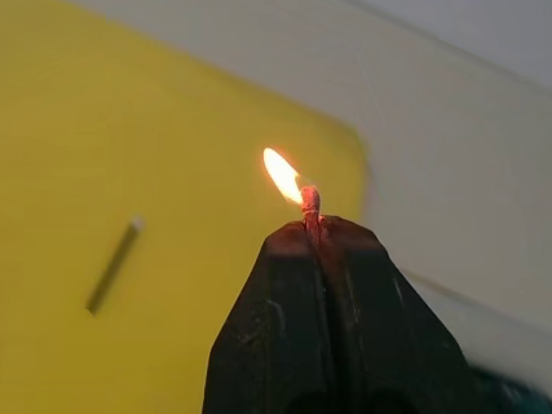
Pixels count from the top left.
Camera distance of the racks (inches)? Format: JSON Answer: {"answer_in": null}
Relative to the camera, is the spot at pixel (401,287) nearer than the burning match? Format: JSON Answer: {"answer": true}
